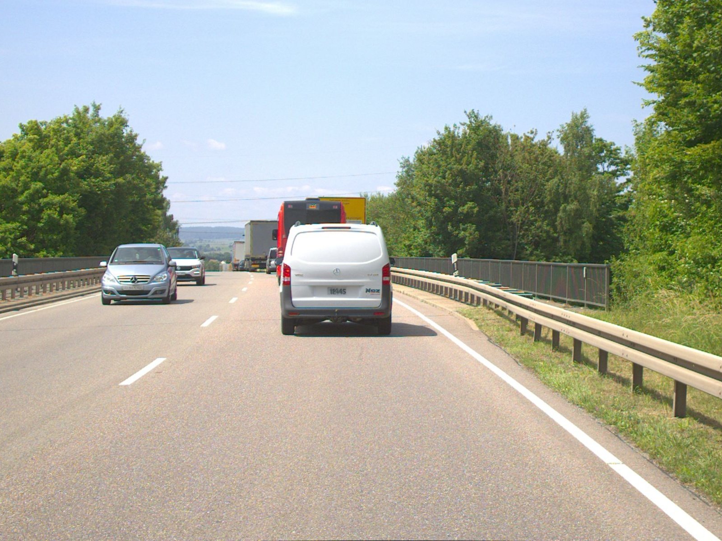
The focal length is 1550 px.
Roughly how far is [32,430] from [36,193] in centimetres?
6188

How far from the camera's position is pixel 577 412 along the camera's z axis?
14175 mm

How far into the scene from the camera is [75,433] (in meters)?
12.4

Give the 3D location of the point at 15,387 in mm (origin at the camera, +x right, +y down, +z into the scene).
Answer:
(-3727, 1247, 16733)

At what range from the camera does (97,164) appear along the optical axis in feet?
257

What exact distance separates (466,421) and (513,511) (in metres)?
4.72

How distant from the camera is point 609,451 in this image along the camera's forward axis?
1149 cm

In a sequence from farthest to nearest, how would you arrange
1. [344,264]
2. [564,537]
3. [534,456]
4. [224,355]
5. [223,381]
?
[344,264]
[224,355]
[223,381]
[534,456]
[564,537]

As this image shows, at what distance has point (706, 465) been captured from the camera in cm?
1051

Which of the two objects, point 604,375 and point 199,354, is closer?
point 604,375

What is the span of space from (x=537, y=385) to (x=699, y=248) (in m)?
11.4

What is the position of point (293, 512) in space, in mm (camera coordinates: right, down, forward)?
(-381, 1368, 8802)

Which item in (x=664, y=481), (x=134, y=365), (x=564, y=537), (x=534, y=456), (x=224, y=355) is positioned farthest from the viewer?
(x=224, y=355)

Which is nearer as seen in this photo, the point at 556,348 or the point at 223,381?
the point at 223,381

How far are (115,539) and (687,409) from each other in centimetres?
686

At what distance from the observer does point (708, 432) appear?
12139 millimetres

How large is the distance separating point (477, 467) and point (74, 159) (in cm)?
7012

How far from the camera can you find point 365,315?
977 inches

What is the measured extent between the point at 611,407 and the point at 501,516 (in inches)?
216

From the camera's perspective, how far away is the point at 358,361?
66.4 feet

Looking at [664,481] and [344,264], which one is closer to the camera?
[664,481]

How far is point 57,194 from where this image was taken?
251ft

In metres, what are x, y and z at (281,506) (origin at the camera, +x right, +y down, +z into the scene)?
(-0.46, 1.36, 8.96)
